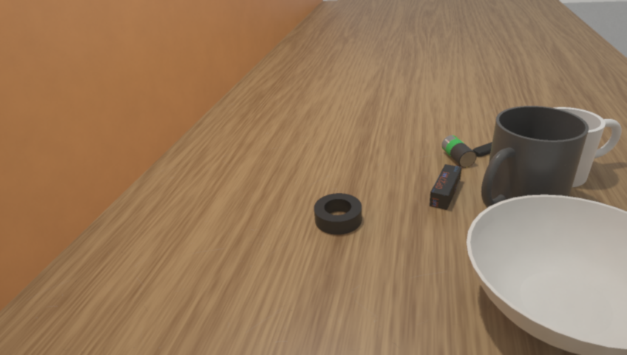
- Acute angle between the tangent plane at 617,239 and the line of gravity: 32 deg
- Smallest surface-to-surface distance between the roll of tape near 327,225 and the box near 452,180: 8 cm
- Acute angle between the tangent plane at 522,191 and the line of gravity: 0 deg
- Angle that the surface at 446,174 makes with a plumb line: 90 deg
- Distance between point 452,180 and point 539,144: 12 cm
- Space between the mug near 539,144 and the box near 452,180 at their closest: 3 cm
